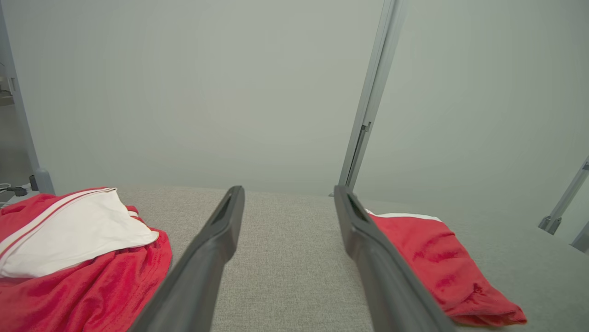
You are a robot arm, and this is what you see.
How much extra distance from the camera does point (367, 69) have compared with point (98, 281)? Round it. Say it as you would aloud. Forty-seven centimetres
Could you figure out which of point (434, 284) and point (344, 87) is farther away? Point (344, 87)
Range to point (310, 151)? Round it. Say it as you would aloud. Seventy-three centimetres
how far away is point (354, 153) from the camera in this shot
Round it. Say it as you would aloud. Seventy-seven centimetres
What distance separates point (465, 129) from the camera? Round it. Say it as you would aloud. Seventy-eight centimetres
